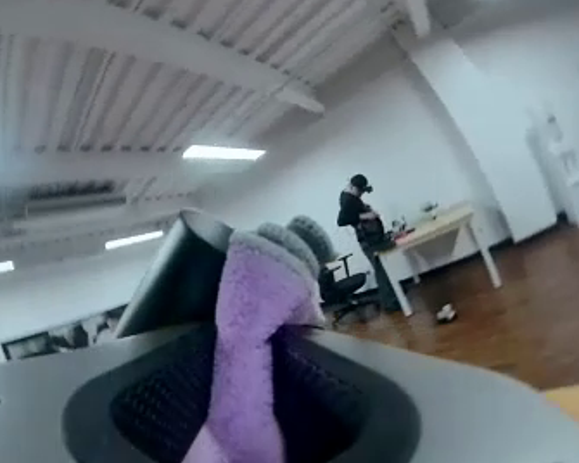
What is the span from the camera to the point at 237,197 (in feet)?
14.68

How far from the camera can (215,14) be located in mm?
1539

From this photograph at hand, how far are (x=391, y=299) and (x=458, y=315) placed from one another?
2.709ft

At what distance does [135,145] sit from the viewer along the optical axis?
2.68 meters

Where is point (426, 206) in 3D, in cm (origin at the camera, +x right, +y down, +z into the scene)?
(159.2, -25.6, 291.4)

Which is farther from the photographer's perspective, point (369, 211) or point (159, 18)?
point (369, 211)

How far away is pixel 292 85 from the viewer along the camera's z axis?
8.925 feet

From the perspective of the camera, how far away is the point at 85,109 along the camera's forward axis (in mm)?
1735

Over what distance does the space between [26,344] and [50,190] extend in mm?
2992

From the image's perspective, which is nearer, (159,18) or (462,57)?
(159,18)

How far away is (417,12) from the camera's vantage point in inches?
75.66

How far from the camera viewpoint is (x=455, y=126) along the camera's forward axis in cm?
265.1

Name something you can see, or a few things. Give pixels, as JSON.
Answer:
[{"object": "cloth", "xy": [251, 363]}]

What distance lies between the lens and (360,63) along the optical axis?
2953mm

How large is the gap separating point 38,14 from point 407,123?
3550 mm

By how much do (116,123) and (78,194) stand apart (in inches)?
57.73

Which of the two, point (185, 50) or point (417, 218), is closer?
point (185, 50)

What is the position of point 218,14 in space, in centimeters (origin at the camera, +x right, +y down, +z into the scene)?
(-50.3, -169.7, 155.5)
